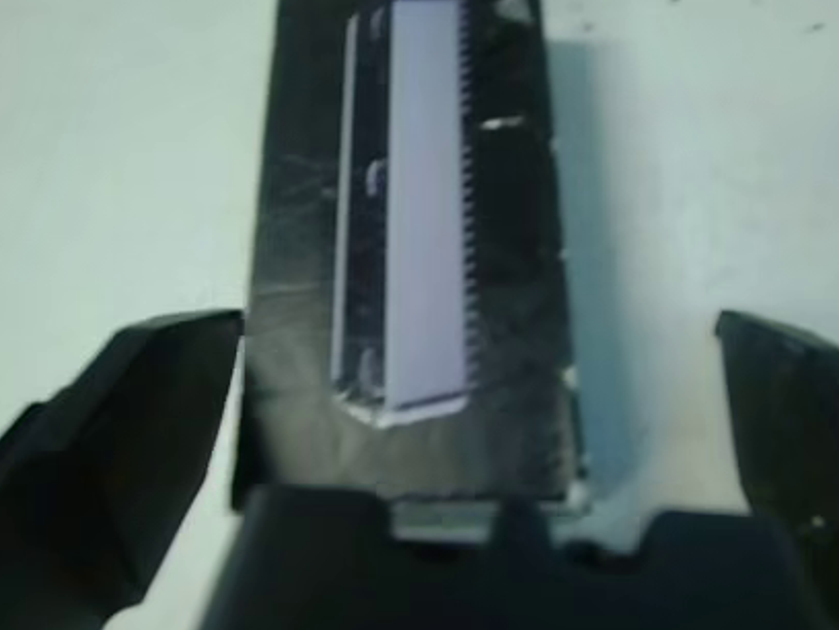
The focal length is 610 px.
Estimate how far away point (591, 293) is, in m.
0.130
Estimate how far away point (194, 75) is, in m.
0.173
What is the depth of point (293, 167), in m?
0.123
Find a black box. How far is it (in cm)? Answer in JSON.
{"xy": [410, 375], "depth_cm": 10.3}
